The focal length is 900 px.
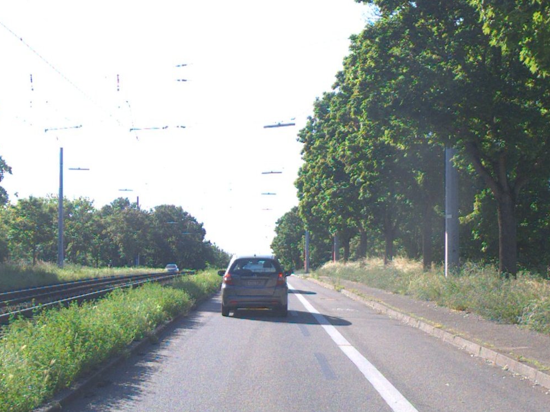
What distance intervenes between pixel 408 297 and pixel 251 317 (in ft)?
30.6

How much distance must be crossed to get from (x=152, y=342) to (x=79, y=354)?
5.57 meters

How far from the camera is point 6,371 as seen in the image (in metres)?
7.34

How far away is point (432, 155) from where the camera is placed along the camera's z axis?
33335mm

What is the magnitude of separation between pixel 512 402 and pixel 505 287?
1100 centimetres

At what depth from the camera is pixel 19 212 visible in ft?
231

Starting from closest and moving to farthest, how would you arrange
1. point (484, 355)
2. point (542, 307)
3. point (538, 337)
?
point (484, 355) < point (538, 337) < point (542, 307)

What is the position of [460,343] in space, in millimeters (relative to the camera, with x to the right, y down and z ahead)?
(3388, 2394, 16230)

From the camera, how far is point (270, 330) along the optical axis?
18.0 metres

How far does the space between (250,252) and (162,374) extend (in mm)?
11010

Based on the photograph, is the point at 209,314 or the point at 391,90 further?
the point at 391,90

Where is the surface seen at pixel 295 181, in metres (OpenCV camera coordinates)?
(1.68, -1.83, 72.15)

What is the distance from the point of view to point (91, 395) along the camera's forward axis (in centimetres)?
953

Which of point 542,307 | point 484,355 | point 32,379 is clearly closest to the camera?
point 32,379

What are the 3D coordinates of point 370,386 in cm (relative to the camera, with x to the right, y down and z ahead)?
(113, 203, 1049)

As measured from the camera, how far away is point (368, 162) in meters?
34.8

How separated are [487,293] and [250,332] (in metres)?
5.90

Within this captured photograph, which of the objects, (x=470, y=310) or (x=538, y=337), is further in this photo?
(x=470, y=310)

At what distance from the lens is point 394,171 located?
3411 cm

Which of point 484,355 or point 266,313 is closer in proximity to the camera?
point 484,355

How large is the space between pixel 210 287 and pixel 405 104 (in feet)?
45.6

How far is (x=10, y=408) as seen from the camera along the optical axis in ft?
23.0

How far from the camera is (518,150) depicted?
23.6 metres
